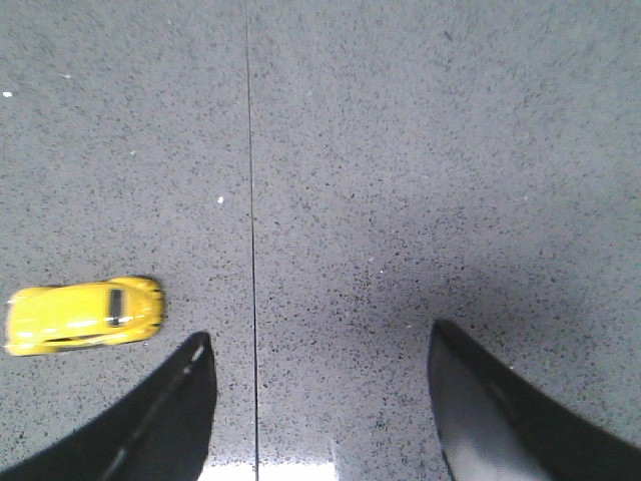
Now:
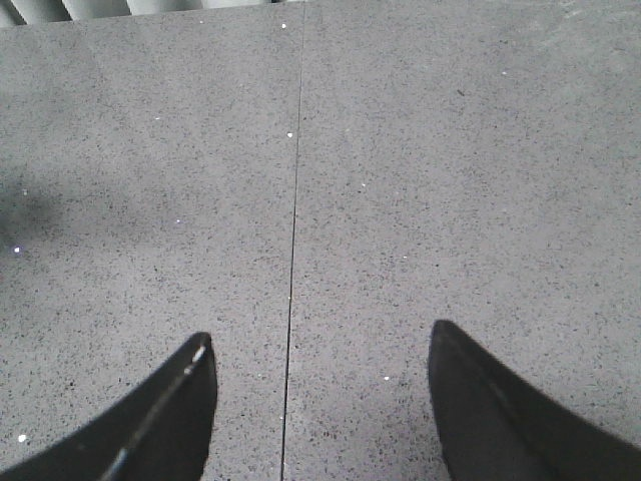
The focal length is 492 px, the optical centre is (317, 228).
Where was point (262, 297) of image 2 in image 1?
[222, 325]
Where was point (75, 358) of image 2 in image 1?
[18, 406]
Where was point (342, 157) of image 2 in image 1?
[304, 134]
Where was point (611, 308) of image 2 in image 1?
[601, 330]
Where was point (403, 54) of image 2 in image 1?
out of view
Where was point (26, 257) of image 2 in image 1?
out of view
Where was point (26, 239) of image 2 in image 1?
out of view
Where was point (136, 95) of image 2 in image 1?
[35, 38]
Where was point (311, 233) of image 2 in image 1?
[273, 242]
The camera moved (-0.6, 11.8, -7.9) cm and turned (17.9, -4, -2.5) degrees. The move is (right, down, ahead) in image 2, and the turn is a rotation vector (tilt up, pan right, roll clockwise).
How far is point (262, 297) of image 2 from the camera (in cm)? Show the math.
In image 1: (222, 325)
Lens distortion: small
Corrected for the turn = (222, 325) rotated by (-17.9, 4, 2.5) degrees = (240, 495)
Disparity in y = 495 - 297 = 198 px
Pixels from centre = 495 - 228 = 267 px
Depth = (focal length * move down - pixels from centre * move ahead) / disparity = (492 * 11.8 - 267 * (-7.9)) / 198 = (5805.6 - (-2109.3)) / 198 = 7914.9 / 198 = 40.0 cm
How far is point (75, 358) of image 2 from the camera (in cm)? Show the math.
In image 1: (18, 406)
Lens distortion: small
Corrected for the turn = (18, 406) rotated by (-17.9, 4, 2.5) degrees = (4, 580)
Disparity in y = 580 - 358 = 222 px
Pixels from centre = 580 - 228 = 352 px
Depth = (focal length * move down - pixels from centre * move ahead) / disparity = (492 * 11.8 - 352 * (-7.9)) / 222 = (5805.6 - (-2780.8)) / 222 = 8586.4 / 222 = 38.7 cm
